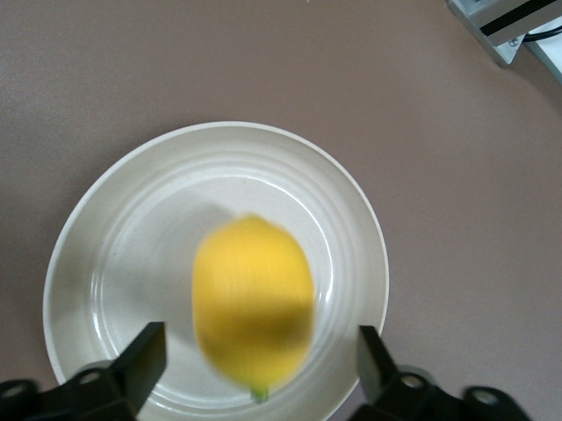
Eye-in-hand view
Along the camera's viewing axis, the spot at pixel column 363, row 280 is 23.4 centimeters out.
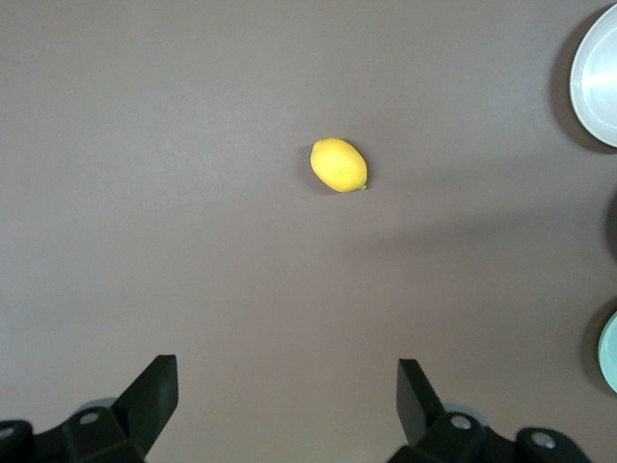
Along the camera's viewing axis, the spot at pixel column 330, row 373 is 62.4 centimeters out.
